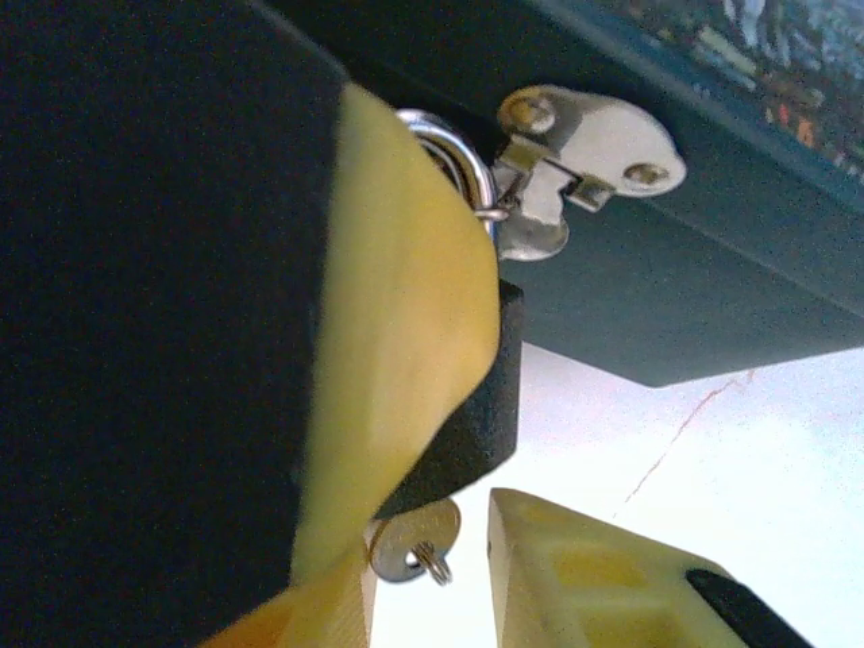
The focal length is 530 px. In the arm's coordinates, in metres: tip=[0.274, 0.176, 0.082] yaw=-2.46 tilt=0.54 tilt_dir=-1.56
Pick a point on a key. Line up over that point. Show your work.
Key: pixel (409, 540)
Spot straight below the gripper: (437, 513)
Error right in the picture ≈ -0.007 m
Error up in the picture ≈ -0.001 m
Picture right, in the arm's axes = (cos(yaw), sin(yaw)) = (cos(-2.46), sin(-2.46)) = (-0.777, -0.630)
Picture up, in the arm's axes = (-sin(yaw), cos(yaw)) = (0.630, -0.777)
Move = error right × picture right + error up × picture up = -0.007 × (-0.777, -0.630) + (-0.001) × (0.630, -0.777) = (0.005, 0.005) m
Goal = tip + move = (0.274, 0.176) + (0.005, 0.005) = (0.279, 0.181) m
Distance to move = √(0.005² + 0.005²) = 0.007 m
Lined up before moving (within 0.02 m)? 0.007 < 0.02, so yes
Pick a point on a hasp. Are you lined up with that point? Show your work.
Hasp: pixel (585, 151)
Spot straight below the gripper: (437, 513)
Error right in the picture ≈ 0.012 m
Error up in the picture ≈ 0.058 m
Picture right, in the arm's axes = (cos(yaw), sin(yaw)) = (cos(-2.46), sin(-2.46)) = (-0.777, -0.630)
Picture up, in the arm's axes = (-sin(yaw), cos(yaw)) = (0.630, -0.777)
Move = error right × picture right + error up × picture up = 0.012 × (-0.777, -0.630) + 0.058 × (0.630, -0.777) = (0.027, -0.053) m
Goal = tip + move = (0.274, 0.176) + (0.027, -0.053) = (0.301, 0.123) m
Distance to move = √(0.027² + (-0.053)²) = 0.059 m
Lined up (within 0.02 m)? 0.059 ≥ 0.02, so no
